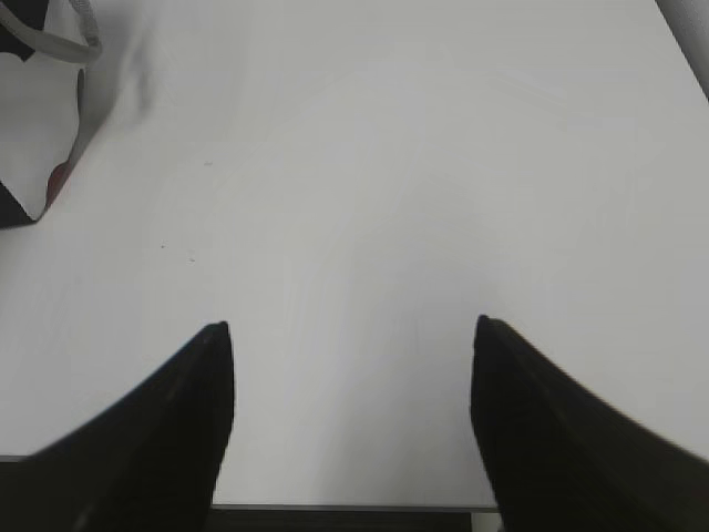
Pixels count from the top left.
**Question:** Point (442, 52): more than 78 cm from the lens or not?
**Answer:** No.

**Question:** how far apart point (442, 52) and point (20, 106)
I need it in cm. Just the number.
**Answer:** 36.3

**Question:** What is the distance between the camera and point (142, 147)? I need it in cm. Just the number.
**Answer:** 47.8

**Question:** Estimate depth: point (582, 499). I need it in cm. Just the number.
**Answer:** 7.0

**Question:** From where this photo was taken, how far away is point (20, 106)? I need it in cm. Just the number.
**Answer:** 40.1

